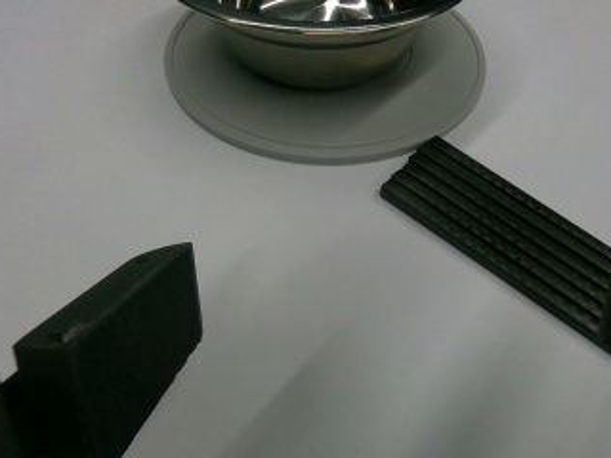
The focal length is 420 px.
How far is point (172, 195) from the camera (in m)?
0.16
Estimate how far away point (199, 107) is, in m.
0.18
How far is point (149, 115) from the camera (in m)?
0.18
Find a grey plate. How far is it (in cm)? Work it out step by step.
Position in the image: (358, 124)
Edge pixels: (170, 89), (482, 87)
Size in the image = √((482 − 170)² + (89 − 87)²) = 312 px
Real size ≈ 14.3 cm
Distance from the camera = focal length × real size / size in the image = 420 × 14.3 / 312 = 19.2 cm
